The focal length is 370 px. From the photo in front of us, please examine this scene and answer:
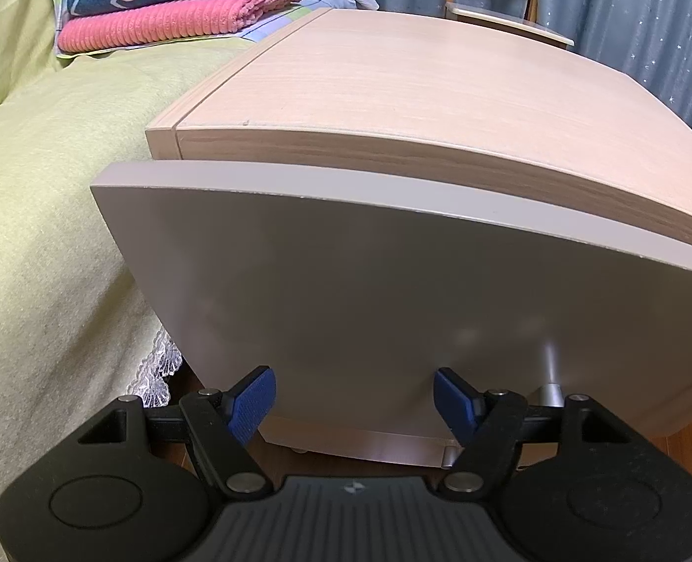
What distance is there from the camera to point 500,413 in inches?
3.47

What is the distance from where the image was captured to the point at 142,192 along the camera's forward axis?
0.102 metres

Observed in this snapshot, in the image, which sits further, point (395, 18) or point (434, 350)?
point (395, 18)

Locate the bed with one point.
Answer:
(34,212)

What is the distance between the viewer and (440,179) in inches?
5.26

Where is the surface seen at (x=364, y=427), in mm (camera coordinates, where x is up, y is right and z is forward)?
(-83, 10, 198)

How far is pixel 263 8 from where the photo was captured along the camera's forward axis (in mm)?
639

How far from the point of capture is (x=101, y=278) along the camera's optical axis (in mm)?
287

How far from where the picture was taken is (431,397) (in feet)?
0.521

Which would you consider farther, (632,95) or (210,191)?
(632,95)

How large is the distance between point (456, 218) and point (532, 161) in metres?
0.060

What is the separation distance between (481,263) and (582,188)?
2.70 inches

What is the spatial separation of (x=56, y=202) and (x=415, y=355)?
30.5 centimetres

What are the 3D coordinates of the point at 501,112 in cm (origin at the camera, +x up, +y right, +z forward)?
(7.9, 7.2, 15.0)

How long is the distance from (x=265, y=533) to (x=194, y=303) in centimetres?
10.8

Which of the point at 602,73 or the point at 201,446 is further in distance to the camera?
the point at 602,73

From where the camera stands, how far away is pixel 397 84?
6.43 inches

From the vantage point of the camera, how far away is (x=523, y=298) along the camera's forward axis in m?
0.106
